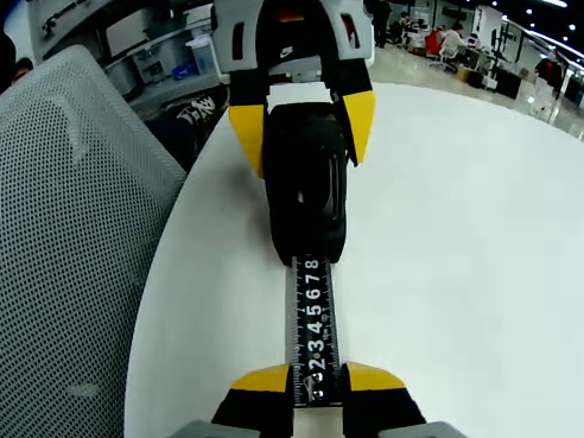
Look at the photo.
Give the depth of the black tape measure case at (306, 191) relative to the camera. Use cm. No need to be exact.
The camera is 13cm from the black tape measure case at (306, 191).
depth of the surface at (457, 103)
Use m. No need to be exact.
The depth is 0.37m.
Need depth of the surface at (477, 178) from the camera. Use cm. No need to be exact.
21cm or so.
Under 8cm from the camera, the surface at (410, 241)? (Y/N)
N.
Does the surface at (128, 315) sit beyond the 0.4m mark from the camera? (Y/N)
N.
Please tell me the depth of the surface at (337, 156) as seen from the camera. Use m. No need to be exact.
I'd estimate 0.13m.
